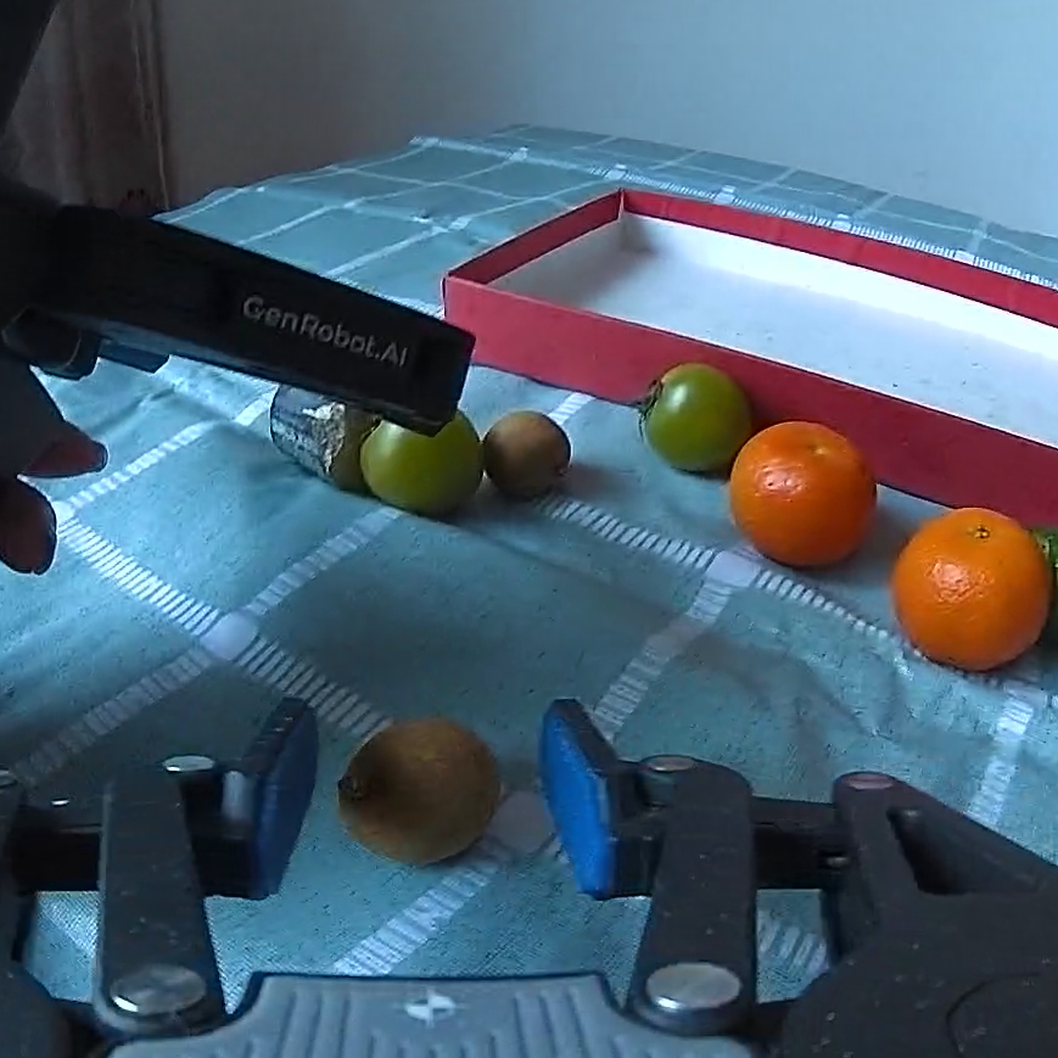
1. Judging by the image, how wide do you think the small brown fuzzy kiwi located at (529, 453) is, in centimeters?
2.7 centimetres
2. Give me the direct distance from the small brown fuzzy kiwi located at (529, 453) to the red box located at (981, 387).
A) 23.3 centimetres
B) 11.6 centimetres
A) 23.3 centimetres
3. Is it the red box located at (981, 387) or the small brown fuzzy kiwi located at (529, 453) that's farther from the camera?
A) the red box
B) the small brown fuzzy kiwi
A) the red box
